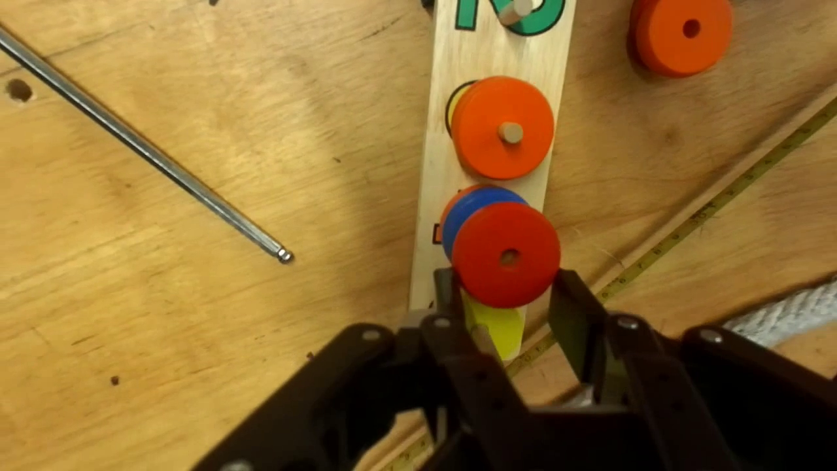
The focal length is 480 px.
Could a parallel gripper set to 1.8cm close around the paler orange disc at (501,102)?
A: No B: Yes
A
Distance of the paler orange disc at (501,102) from the lens?
A: 8.0cm B: 77.9cm C: 17.1cm D: 36.4cm
C
how far is it the round orange block at (681,28) to the paler orange disc at (501,102)
A: 41.4cm B: 24.5cm C: 14.5cm D: 8.6cm
D
